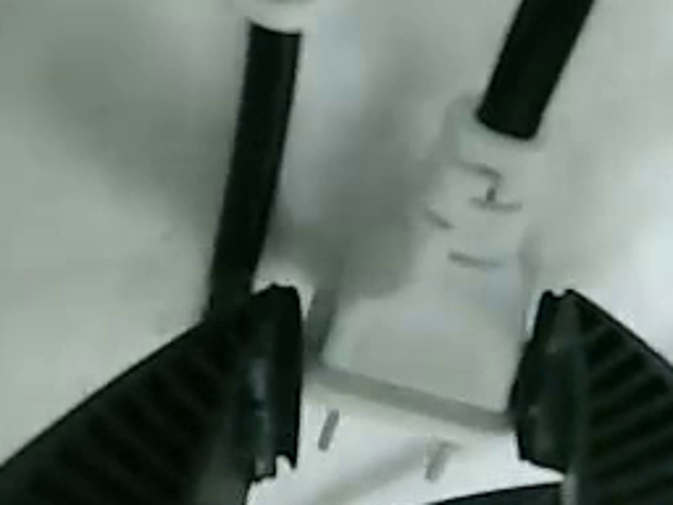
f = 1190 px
In camera coordinates, the surface at (x=624, y=251) has a depth of 0.126 metres.
In camera coordinates, the surface at (x=88, y=261) has a depth of 0.131 metres.
As the crow flies, the surface at (x=534, y=430) to the small white two-prong plug at (x=432, y=266) is 0.018 metres.
The distance from the camera to the small white two-prong plug at (x=432, y=266) is 0.116 metres.
The surface at (x=534, y=430) is at a depth of 0.117 metres.
The image puts the surface at (x=613, y=266) at a depth of 0.127 metres.
Measured point to point, the surface at (x=187, y=82) and the surface at (x=613, y=266) are 0.049 metres apart.
The surface at (x=187, y=82) is at a depth of 0.117 metres.
